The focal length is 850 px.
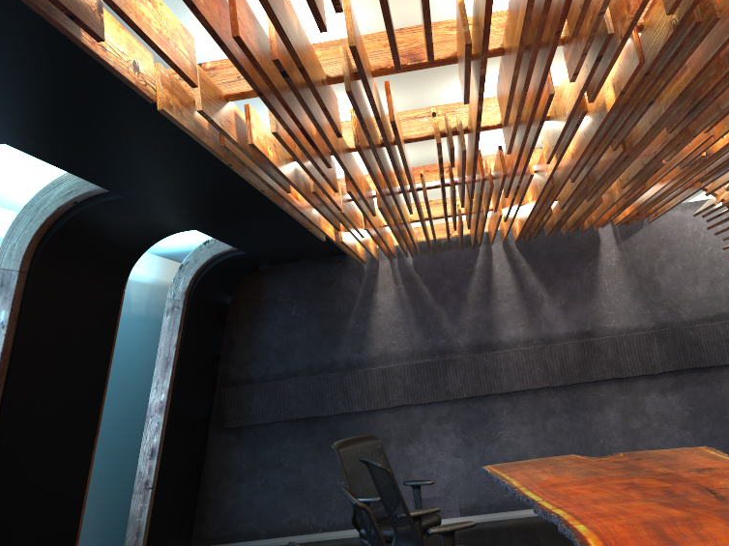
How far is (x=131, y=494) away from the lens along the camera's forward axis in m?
9.77

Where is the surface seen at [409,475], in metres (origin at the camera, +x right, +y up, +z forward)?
(0.49, -2.20, 9.83)

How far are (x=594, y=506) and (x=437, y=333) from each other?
15.2 feet

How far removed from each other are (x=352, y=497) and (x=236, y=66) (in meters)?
2.20

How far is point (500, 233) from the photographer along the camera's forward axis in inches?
389

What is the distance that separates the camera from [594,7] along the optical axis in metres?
3.01

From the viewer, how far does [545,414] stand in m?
9.72

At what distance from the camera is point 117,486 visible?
942 cm

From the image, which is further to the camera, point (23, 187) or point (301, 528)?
point (301, 528)

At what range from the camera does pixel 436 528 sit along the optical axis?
540cm

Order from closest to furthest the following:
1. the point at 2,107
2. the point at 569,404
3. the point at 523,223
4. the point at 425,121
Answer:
the point at 2,107 → the point at 425,121 → the point at 523,223 → the point at 569,404

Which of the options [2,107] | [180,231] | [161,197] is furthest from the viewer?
[180,231]

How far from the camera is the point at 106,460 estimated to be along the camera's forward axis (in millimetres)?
9214

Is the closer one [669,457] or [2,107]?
[2,107]

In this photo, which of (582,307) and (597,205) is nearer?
(597,205)

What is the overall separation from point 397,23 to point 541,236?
19.1ft

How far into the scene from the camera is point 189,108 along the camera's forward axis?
3742mm

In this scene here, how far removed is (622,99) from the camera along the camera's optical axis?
4319 millimetres

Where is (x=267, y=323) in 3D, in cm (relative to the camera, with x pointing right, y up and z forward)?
(-115, -58, 1015)

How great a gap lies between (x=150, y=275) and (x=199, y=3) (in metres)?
9.01

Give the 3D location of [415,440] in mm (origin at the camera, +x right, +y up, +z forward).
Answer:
(557, -1826, 9856)

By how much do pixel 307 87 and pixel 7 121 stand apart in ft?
4.34

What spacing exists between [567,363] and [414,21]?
19.9ft
